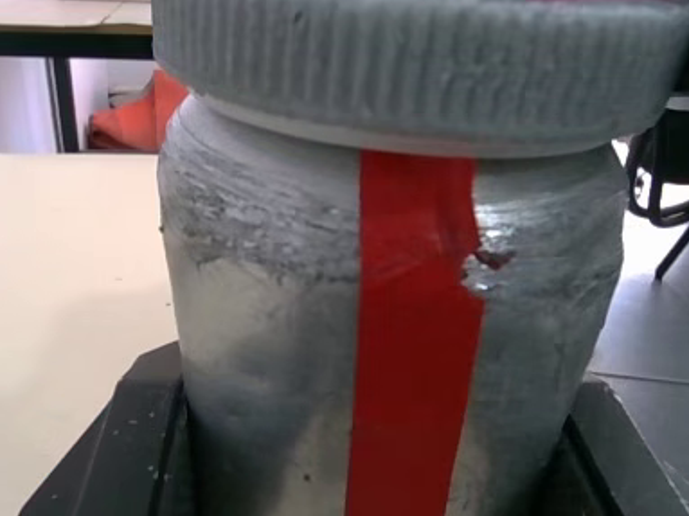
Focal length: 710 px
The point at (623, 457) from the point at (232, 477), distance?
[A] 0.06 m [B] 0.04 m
[B]
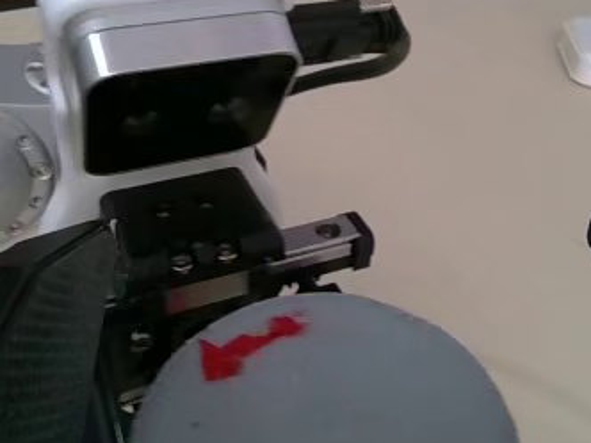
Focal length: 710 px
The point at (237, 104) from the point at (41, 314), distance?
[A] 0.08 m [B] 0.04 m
[A]
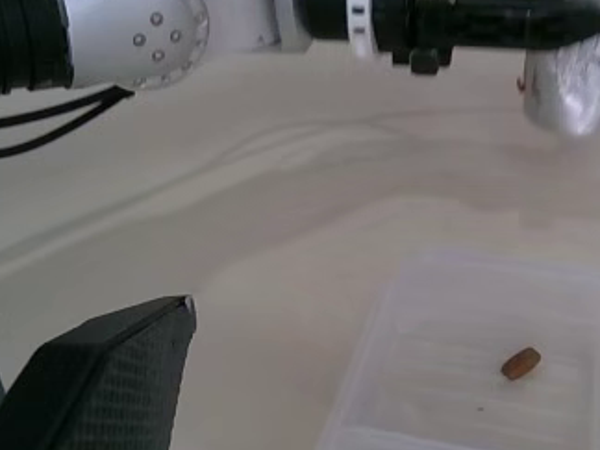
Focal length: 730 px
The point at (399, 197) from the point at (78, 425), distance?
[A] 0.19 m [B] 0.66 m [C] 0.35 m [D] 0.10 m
[C]
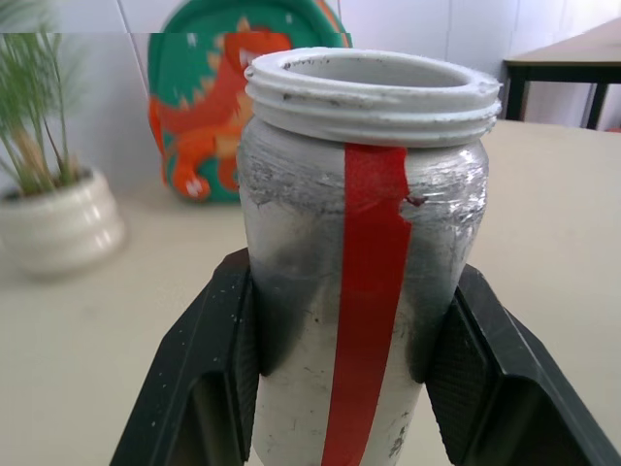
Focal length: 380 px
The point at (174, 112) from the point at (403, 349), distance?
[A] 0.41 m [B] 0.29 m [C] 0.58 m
[A]
